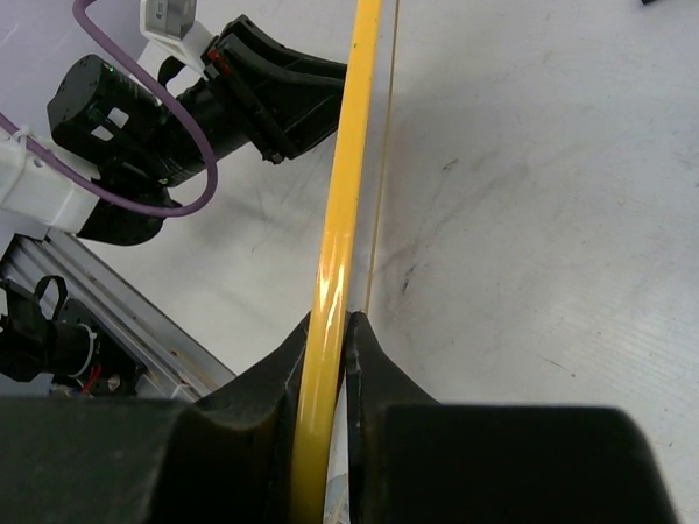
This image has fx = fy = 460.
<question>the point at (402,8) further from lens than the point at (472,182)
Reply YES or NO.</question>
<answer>YES.</answer>
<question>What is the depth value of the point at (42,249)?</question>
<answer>Around 0.734 m.</answer>
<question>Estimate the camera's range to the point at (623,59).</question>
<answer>Around 0.366 m.</answer>
